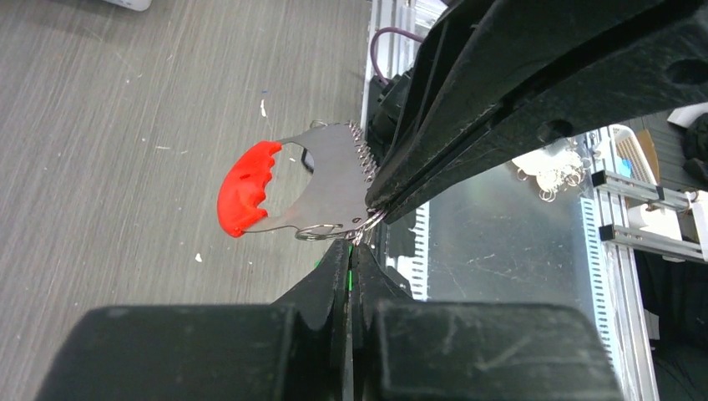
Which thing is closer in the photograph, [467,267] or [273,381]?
[273,381]

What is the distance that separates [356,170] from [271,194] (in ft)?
1.136

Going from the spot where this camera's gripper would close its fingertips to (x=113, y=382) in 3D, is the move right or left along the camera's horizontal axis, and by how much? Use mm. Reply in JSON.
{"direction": "left", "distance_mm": 18}

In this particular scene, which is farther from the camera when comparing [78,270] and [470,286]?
[470,286]

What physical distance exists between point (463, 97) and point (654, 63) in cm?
4.4

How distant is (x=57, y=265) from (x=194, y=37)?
35.4cm

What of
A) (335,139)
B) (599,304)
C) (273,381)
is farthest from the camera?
(599,304)

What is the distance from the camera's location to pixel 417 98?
0.502 ft

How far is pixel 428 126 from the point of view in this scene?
119mm

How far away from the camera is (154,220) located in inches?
17.35

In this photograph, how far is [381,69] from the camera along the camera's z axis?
629 millimetres

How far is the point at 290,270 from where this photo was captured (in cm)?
47.9

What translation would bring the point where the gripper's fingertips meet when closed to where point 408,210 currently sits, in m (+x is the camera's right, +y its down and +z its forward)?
(0.025, -0.014, 0.000)

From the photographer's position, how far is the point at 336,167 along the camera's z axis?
0.597ft

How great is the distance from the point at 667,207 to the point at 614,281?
0.818 ft

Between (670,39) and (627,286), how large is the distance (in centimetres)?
78.3

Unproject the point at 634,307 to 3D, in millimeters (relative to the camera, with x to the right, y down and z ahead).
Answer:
(527, 195, 668)

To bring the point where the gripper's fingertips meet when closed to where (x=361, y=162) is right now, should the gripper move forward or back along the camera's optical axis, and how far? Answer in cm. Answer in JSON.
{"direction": "forward", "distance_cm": 2.6}

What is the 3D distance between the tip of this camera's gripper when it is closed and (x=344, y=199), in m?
0.024

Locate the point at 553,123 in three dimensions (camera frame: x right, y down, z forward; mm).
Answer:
(57, -23, 103)

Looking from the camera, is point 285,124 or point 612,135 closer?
point 285,124

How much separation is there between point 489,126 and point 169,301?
1.403 ft

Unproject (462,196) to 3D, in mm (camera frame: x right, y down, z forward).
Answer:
(182, -10, 606)

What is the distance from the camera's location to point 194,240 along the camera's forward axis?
0.450 metres

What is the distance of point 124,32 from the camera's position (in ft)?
1.629

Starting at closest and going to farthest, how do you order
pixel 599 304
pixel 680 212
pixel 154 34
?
pixel 154 34 < pixel 599 304 < pixel 680 212

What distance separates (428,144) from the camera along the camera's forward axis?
0.123m
